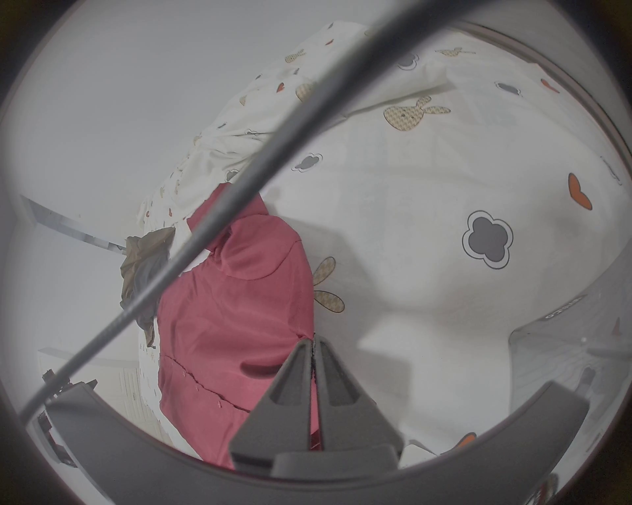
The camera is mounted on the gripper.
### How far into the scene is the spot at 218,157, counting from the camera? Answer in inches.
13 inches

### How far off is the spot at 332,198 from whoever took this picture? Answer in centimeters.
19 centimeters

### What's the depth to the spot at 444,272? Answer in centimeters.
12 centimeters

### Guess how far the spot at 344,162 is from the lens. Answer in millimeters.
197 millimeters

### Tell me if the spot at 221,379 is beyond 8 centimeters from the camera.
yes

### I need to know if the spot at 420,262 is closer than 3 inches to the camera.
no

